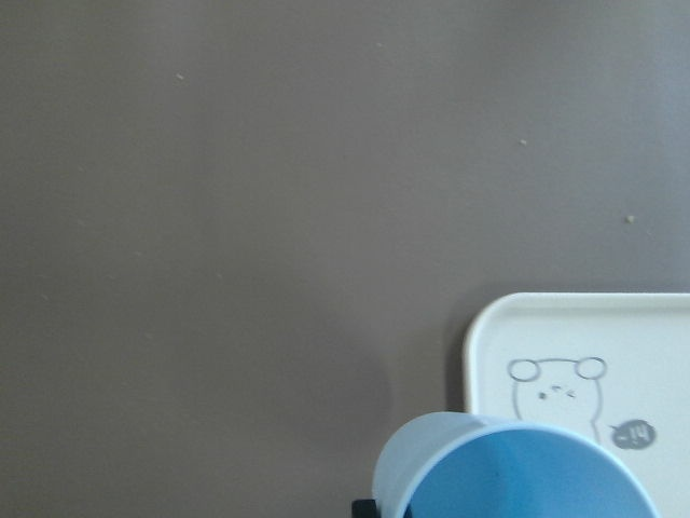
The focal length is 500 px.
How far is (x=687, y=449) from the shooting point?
285mm

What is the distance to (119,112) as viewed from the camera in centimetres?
26.3

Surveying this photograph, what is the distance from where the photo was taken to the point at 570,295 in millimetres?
284

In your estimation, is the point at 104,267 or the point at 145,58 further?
the point at 145,58

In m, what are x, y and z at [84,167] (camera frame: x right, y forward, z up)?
(-0.132, 0.254, 0.048)

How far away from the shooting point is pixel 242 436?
0.243m

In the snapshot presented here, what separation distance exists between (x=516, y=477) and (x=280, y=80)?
234 mm

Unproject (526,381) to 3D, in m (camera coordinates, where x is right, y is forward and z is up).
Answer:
(0.099, 0.275, -0.065)

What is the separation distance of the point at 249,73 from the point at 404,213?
11.7 cm

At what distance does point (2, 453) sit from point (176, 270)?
111mm

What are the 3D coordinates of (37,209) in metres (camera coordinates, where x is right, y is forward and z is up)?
(-0.152, 0.246, 0.026)

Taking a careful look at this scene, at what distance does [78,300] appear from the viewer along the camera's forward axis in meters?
0.241

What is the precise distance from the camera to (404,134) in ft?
0.958

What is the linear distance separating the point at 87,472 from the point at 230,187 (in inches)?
5.97

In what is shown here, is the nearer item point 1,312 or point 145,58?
point 1,312

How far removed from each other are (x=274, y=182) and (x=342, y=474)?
0.506 feet

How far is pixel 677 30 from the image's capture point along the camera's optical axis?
34.8 cm

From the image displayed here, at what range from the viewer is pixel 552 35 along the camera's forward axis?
32.6 cm

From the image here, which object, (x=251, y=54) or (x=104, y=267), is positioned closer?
(x=104, y=267)

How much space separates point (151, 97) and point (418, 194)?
155 mm

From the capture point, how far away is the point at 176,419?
0.785 feet

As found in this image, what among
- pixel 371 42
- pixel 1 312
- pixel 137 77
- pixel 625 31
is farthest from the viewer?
pixel 625 31

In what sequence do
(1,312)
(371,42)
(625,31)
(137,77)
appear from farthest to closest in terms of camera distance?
(625,31)
(371,42)
(137,77)
(1,312)
